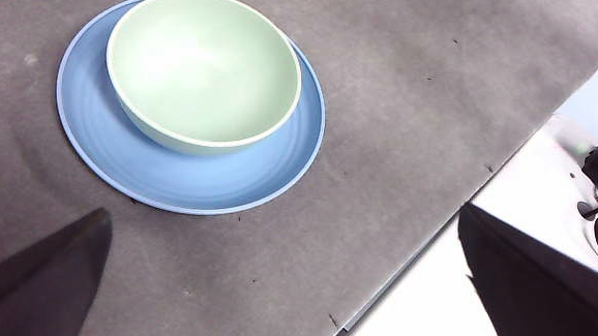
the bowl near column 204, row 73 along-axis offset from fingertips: 270 mm.
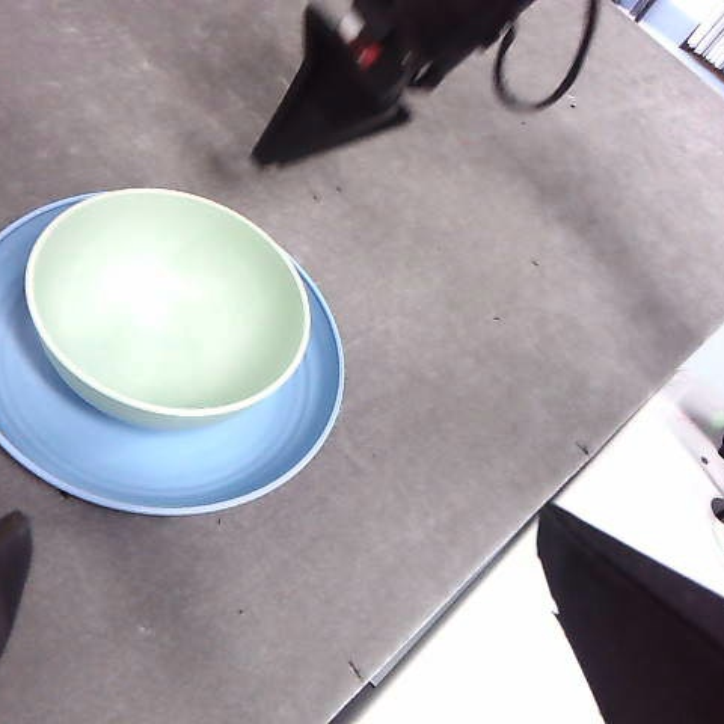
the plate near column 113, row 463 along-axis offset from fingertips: 189 mm.
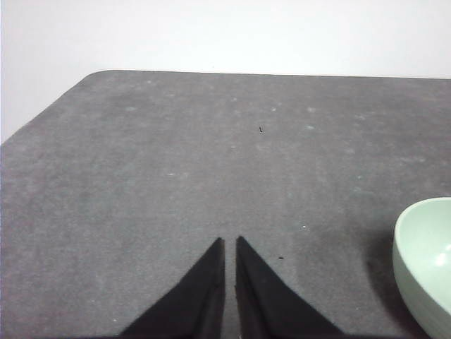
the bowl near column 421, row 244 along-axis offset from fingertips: 113 mm.
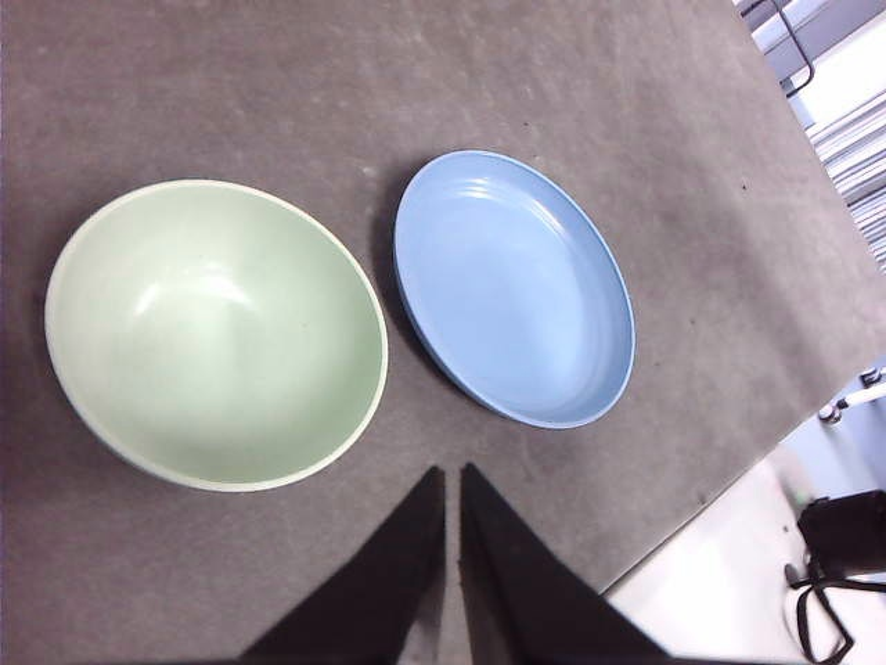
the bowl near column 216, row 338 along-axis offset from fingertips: 181 mm.
